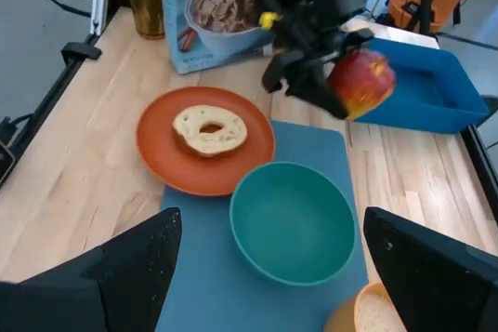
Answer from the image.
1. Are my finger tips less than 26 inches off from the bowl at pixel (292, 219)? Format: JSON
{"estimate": true}
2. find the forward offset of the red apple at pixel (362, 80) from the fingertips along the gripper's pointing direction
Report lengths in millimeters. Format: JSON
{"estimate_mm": 256}
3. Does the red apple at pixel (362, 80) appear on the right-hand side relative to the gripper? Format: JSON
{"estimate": true}
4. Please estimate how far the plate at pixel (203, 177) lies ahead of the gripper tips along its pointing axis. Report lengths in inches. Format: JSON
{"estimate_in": 11.3}
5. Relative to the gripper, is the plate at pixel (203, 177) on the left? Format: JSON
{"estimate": true}
